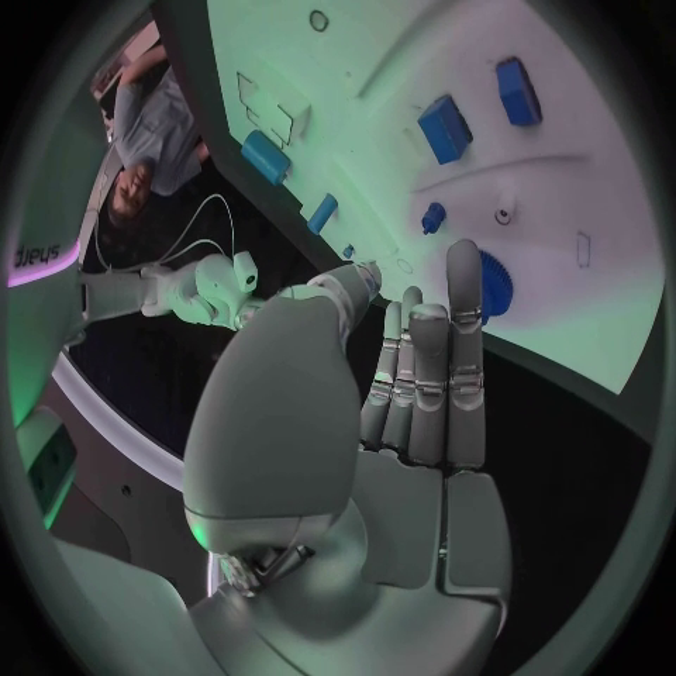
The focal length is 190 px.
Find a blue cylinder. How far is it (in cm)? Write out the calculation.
Location: (330, 204)
Opposite edges: (311, 230), (334, 197)
Span in the image = √((334 − 311)² + (230 − 197)²) = 40 px
True span ≈ 4.0 cm
Depth = focal length × true span / span in the image = 190 × 4.0 / 40 = 19.0 cm
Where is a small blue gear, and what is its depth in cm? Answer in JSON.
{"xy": [499, 289], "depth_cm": 11.6}
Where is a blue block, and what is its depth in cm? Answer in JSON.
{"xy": [447, 147], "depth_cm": 6.1}
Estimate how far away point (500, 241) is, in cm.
9.8
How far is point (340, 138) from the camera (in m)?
0.127
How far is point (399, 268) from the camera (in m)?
0.240
